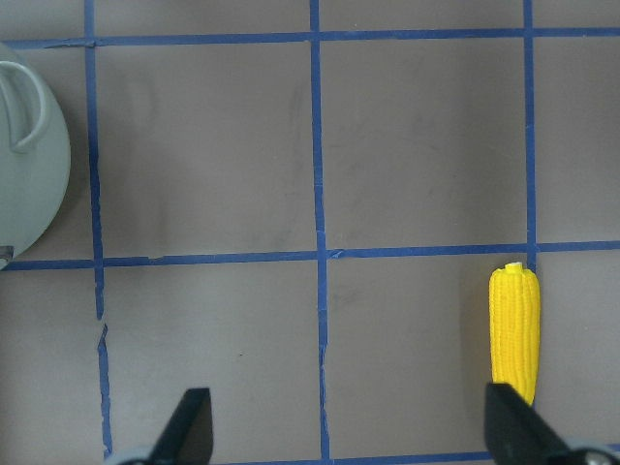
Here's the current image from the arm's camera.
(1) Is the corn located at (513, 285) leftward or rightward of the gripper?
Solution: Right, judging by the image.
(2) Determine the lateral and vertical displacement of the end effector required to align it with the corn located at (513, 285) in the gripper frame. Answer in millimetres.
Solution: Shift 193 millimetres right and 27 millimetres down.
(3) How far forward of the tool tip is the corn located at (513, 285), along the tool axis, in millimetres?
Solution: It's 303 millimetres.
